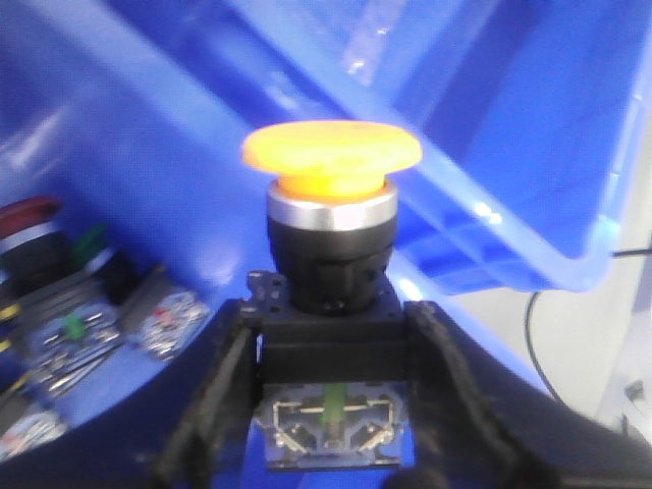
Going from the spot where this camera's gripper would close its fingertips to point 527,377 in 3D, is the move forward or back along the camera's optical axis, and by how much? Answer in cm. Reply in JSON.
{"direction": "forward", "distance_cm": 6.9}

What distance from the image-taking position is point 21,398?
221 millimetres

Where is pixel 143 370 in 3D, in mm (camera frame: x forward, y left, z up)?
(270, 98, -78)

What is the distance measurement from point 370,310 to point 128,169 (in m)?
0.134

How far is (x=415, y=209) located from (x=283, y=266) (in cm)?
13.6

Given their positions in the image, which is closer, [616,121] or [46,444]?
[46,444]

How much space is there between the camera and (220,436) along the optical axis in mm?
80

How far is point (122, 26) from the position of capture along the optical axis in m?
0.156

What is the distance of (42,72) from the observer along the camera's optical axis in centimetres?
17.6

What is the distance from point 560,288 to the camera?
0.221 metres

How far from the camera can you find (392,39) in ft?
1.461

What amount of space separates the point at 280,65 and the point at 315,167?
0.115 meters

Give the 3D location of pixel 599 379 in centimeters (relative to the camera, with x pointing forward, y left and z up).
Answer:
(53.8, -28.9, -16.5)

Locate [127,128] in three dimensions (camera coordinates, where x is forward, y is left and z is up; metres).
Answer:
(0.176, 0.069, 0.033)

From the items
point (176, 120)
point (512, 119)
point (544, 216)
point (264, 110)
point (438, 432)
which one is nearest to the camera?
point (438, 432)

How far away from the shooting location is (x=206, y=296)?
0.276 m

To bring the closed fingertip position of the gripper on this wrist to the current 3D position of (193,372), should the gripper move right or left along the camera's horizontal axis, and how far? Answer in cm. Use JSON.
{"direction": "left", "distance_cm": 2.1}

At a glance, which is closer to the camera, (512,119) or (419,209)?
(419,209)

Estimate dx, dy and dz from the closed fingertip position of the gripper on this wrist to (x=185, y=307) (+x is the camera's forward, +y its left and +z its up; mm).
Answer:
(145, 73, -10)

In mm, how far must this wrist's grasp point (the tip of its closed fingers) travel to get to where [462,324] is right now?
85

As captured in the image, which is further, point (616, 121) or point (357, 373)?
point (616, 121)

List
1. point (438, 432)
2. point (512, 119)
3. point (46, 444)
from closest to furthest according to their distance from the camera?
point (46, 444)
point (438, 432)
point (512, 119)

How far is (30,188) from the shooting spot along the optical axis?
0.249 meters

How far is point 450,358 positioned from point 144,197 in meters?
0.167

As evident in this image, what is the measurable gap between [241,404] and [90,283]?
0.150m

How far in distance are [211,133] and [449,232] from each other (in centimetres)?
12.3

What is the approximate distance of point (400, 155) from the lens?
9.9 cm
